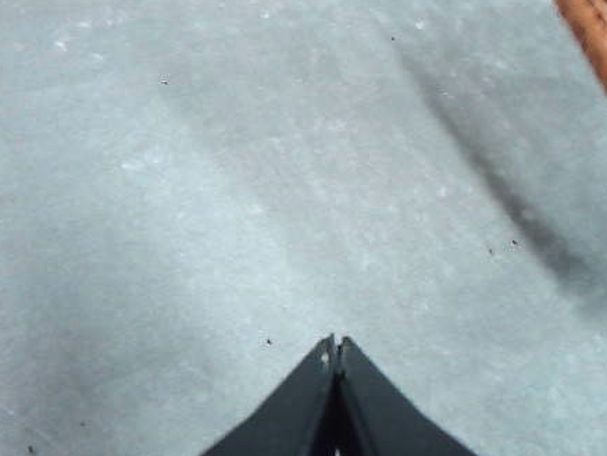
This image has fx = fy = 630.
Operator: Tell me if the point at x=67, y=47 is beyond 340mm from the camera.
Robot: yep
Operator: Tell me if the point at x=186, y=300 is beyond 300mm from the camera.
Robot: yep
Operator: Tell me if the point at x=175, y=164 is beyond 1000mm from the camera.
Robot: nope
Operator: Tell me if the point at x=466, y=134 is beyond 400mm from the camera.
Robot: yep
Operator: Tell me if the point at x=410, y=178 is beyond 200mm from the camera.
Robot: yep
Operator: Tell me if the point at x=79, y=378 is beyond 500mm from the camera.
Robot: nope
